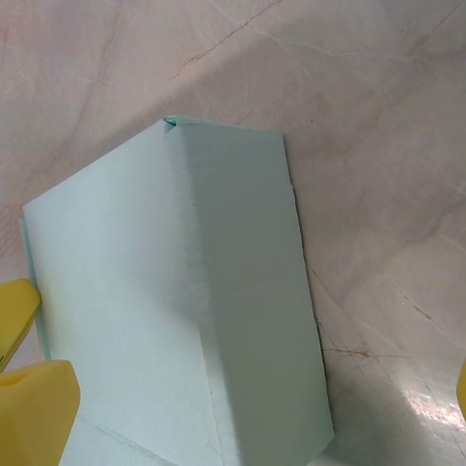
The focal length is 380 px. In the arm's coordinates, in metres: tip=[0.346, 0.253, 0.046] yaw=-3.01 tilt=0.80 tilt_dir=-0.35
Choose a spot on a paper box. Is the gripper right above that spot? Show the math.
Paper box: pixel (166, 256)
Where the gripper would land: (343, 336)
Error right in the picture ≈ -0.030 m
Error up in the picture ≈ 0.027 m
Picture right, in the arm's axes = (cos(yaw), sin(yaw)) = (cos(-3.01), sin(-3.01)) = (-0.991, -0.131)
Picture up, in the arm's axes = (-sin(yaw), cos(yaw)) = (0.131, -0.991)
Move = error right * picture right + error up * picture up = -0.030 * (-0.991, -0.131) + 0.027 * (0.131, -0.991) = (0.033, -0.023) m
Goal = tip + move = (0.346, 0.253) + (0.033, -0.023) = (0.379, 0.230) m
Length of the move = sqrt(0.033^2 + (-0.023)^2) = 0.040 m
Lined up (within 0.02 m)? 0.040 >= 0.02, so no
